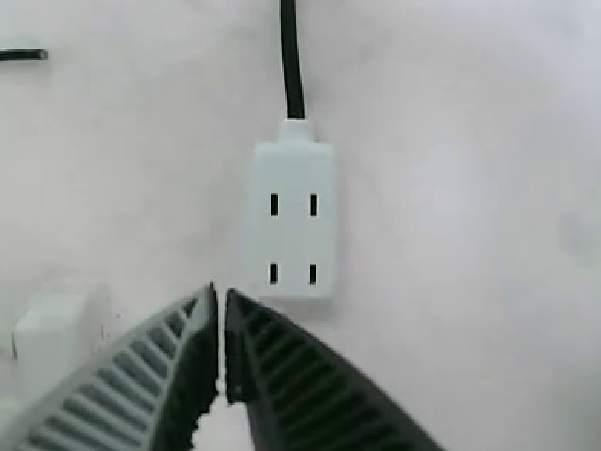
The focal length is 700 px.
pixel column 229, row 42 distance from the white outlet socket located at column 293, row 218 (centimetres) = 5.6
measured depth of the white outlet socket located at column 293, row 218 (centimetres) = 21.3
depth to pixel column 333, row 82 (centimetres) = 20.2
